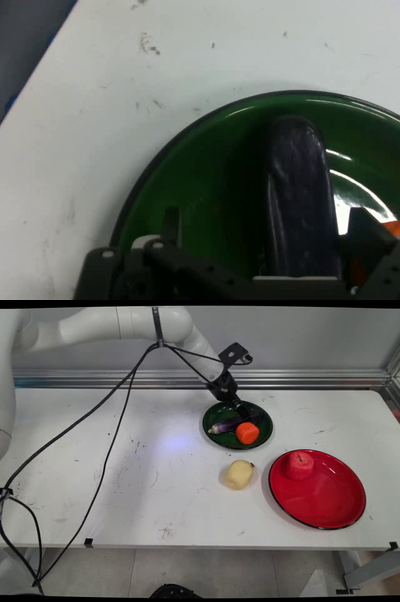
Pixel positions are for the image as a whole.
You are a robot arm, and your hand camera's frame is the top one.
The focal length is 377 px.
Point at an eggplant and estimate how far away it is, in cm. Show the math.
Pixel: (300, 200)
Endpoints: (266, 196), (333, 197)
Size in the image = √((333 - 266)² + (197 - 196)²) = 67 px
True size ≈ 3.4 cm
Depth = focal length × true size / size in the image = 377 × 3.4 / 67 = 19.1 cm
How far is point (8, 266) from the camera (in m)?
0.215
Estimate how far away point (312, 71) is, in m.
0.269
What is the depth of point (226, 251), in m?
0.224
